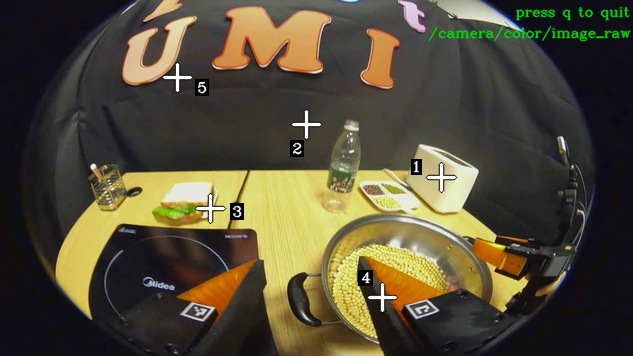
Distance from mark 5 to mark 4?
30.0 inches
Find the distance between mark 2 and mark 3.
17.7 inches
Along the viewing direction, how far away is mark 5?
16.7 inches
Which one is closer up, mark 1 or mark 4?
mark 4
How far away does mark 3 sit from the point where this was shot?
14.8 inches
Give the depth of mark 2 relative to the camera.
25.7 inches
